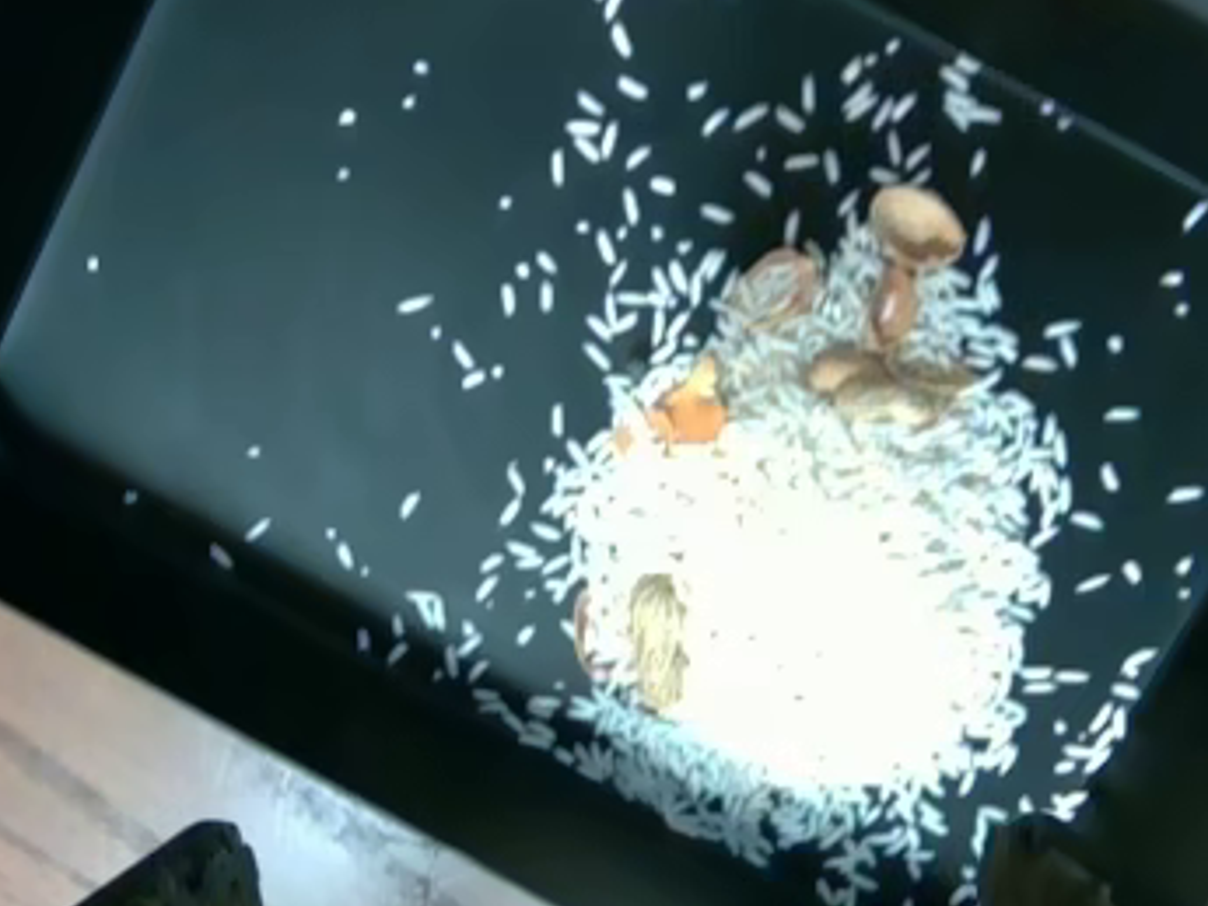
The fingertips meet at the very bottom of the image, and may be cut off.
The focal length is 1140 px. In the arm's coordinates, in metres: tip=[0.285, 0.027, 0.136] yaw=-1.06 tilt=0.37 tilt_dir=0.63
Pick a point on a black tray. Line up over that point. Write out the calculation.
Black tray: pixel (47, 404)
Where the gripper would land: (636, 580)
Error right in the image ≈ -0.129 m
Error up in the image ≈ 0.034 m
Image right, in the arm's axes = (cos(yaw), sin(yaw)) = (cos(-1.06), sin(-1.06)) = (0.489, -0.872)
Image up, in the arm's axes = (-sin(yaw), cos(yaw)) = (0.872, 0.489)
Move = error right × image right + error up × image up = -0.129 × (0.489, -0.872) + 0.034 × (0.872, 0.489) = (-0.033, 0.129) m
Target = tip + move = (0.285, 0.027) + (-0.033, 0.129) = (0.252, 0.156) m
Distance to move = √((-0.033)² + 0.129²) = 0.133 m
Lined up before the move (within 0.02 m)? 0.133 ≥ 0.02, so no
